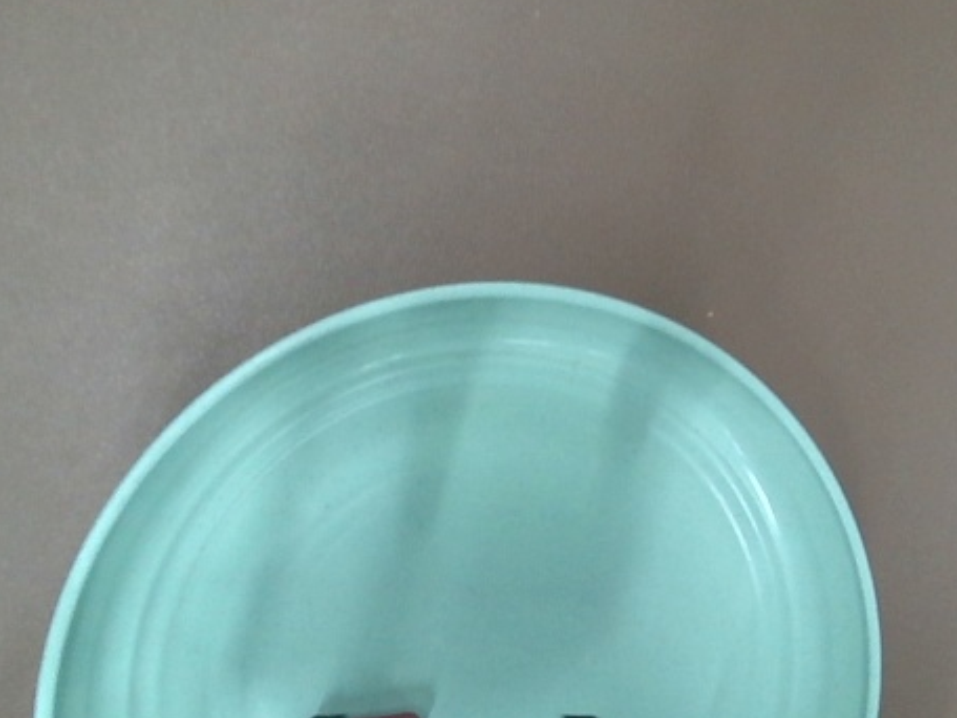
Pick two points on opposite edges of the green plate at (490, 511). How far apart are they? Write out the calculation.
True size: about 19.1 cm
Edges: (55, 615), (874, 615)
Apparent size = 874 - 55 = 819 px
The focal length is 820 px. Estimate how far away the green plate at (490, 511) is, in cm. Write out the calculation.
Distance = focal length * true size / apparent size = 820 * 19.1 / 819 = 19.1 cm
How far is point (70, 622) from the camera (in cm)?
16.4
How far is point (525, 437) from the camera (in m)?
0.202
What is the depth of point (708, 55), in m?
0.217
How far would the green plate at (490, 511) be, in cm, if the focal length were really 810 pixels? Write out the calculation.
Distance = focal length * true size / apparent size = 810 * 19.1 / 819 = 18.9 cm
